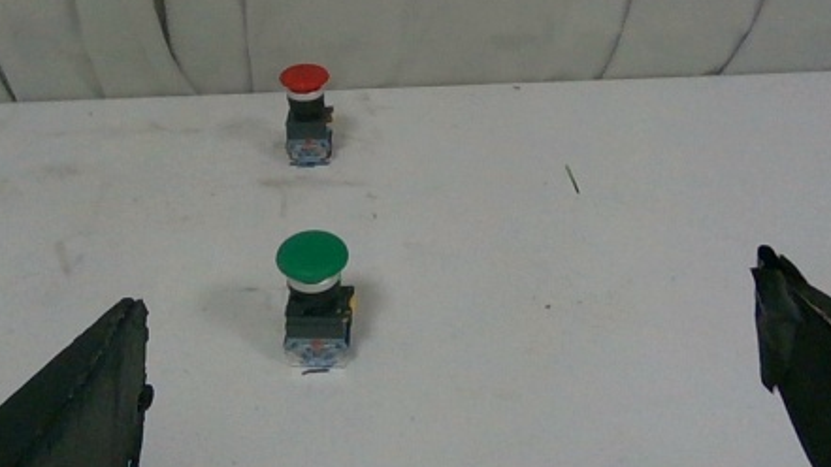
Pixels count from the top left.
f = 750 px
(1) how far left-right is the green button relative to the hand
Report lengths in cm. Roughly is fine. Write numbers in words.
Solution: left three centimetres
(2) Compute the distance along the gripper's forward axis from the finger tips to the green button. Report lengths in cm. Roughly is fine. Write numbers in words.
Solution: twenty-three centimetres
